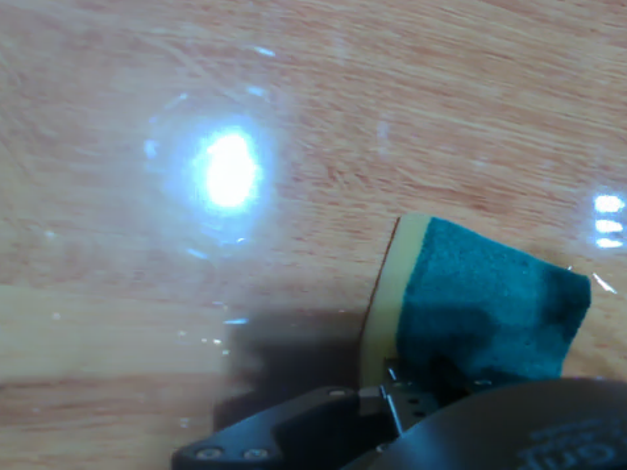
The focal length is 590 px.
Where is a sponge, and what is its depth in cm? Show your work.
Location: (477, 306)
Edges: (374, 293), (564, 356)
Apparent size = √((564 − 374)² + (356 − 293)²) = 200 px
Physical size ≈ 7.6 cm
Depth = focal length × physical size / apparent size = 590 × 7.6 / 200 = 22.4 cm
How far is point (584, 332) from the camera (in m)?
0.253
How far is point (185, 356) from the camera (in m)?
0.229
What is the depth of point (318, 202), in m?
0.237
